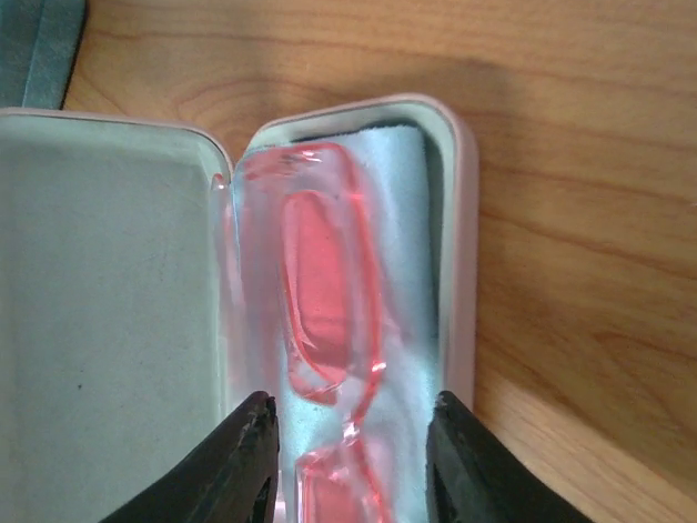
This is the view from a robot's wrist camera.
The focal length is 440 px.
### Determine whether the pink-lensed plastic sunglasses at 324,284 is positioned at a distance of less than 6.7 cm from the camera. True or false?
False.

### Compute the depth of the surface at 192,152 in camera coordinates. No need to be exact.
13 cm.

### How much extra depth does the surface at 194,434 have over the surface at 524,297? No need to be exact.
4 cm.

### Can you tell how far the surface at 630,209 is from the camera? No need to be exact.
9 cm.

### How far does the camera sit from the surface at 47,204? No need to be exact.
11 cm.

